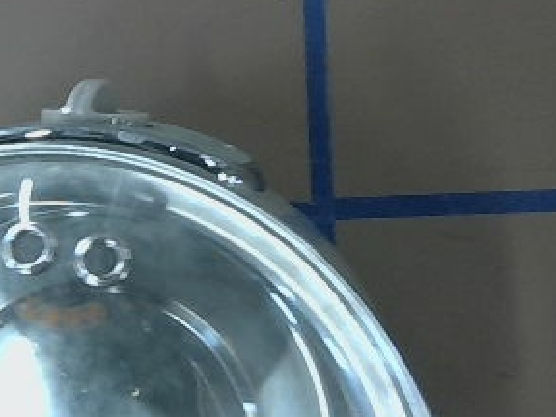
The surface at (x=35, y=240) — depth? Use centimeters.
~32.2 cm
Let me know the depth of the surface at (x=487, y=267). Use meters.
~0.410 m
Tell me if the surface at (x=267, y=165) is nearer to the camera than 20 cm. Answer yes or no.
no
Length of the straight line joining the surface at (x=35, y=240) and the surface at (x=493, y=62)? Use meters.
~0.217 m
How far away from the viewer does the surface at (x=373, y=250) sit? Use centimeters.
~40.8 cm
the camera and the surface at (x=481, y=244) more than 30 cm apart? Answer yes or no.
yes
